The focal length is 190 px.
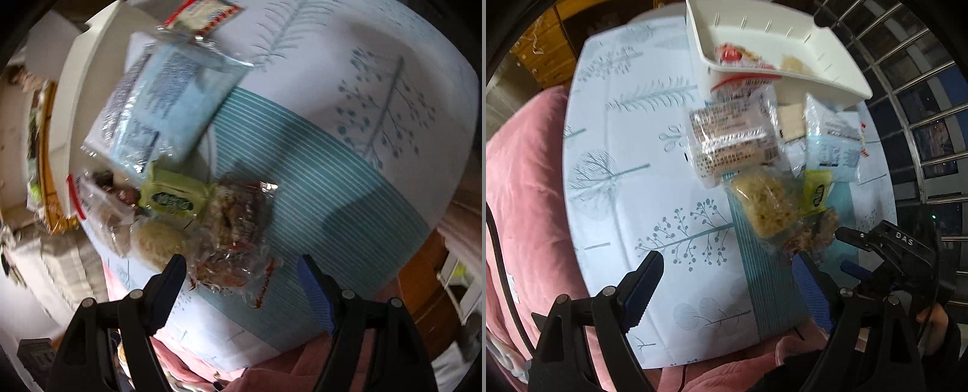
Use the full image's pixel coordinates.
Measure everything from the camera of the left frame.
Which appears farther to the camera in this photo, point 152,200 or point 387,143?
point 152,200

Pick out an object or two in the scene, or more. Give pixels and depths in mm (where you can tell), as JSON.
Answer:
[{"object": "pale blue packet", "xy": [163, 99], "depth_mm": 125}, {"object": "red-edged sachet", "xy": [200, 13]}]

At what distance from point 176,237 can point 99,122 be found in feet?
0.508

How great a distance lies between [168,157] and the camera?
15.6 cm

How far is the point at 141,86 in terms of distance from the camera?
115mm

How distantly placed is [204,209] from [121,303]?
12.1 cm

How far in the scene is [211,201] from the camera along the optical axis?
0.162 metres

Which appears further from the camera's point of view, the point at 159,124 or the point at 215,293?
the point at 215,293

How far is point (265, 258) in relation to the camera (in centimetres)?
16.7

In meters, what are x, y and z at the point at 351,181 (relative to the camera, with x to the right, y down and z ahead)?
(0.083, -0.019, 0.119)

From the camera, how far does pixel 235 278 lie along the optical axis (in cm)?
17.1

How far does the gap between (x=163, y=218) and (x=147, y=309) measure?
16.9 cm

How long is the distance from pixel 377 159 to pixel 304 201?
6.8cm

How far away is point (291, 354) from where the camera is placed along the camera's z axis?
0.189m

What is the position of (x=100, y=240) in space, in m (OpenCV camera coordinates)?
(-0.223, 0.054, 0.226)

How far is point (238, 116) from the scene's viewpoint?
0.466 feet

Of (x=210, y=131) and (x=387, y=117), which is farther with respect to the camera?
(x=210, y=131)

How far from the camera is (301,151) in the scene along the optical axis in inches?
5.10
